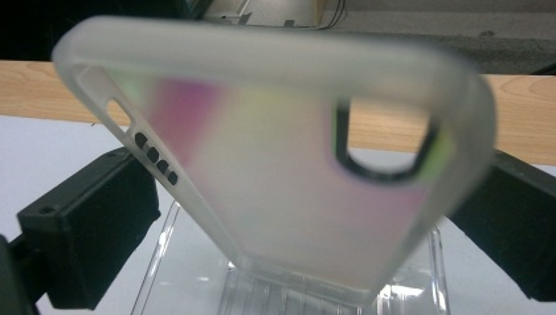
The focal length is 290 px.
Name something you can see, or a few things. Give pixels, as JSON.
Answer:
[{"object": "frosted translucent phone case", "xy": [282, 171]}]

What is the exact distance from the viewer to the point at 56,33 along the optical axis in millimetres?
1197

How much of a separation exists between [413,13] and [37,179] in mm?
1483

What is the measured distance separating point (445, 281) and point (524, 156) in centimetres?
12.7

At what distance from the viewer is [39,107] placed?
0.320 meters

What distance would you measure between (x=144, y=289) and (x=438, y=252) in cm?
17.4

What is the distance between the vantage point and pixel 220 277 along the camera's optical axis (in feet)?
0.559

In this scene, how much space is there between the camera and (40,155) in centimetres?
25.0

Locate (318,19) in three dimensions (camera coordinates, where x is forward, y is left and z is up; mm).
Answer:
(1324, -187, 639)

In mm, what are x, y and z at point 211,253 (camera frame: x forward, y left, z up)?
(179, 42, -60)

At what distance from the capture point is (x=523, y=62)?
1047 millimetres

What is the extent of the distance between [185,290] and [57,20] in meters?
1.467

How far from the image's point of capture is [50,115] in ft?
1.015

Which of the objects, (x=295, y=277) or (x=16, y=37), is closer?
(x=295, y=277)

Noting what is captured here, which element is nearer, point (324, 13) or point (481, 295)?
point (481, 295)

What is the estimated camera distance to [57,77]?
34.6cm

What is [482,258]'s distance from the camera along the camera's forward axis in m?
0.156

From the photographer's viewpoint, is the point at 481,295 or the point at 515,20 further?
the point at 515,20
